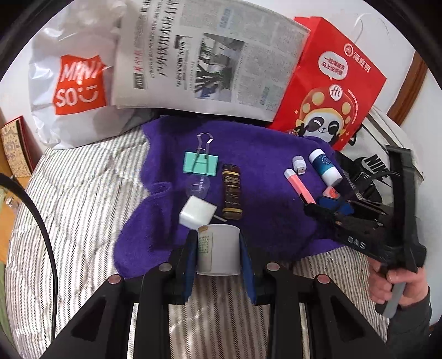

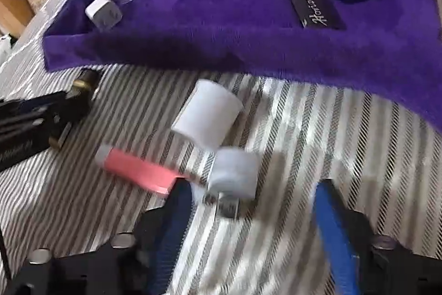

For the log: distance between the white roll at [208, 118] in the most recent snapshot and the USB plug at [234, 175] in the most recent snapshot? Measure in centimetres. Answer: 3.4 cm
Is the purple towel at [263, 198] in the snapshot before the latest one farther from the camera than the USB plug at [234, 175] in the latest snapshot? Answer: yes
